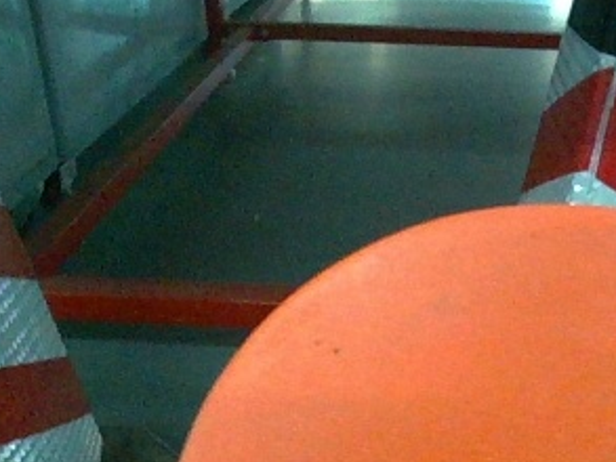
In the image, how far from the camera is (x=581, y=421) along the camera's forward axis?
6.7cm

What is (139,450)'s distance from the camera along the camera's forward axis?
34.81 inches

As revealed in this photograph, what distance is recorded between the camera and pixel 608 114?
1.719ft

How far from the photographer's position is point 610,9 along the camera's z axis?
51.7cm

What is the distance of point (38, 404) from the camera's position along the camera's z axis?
692mm

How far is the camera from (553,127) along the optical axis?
588 millimetres
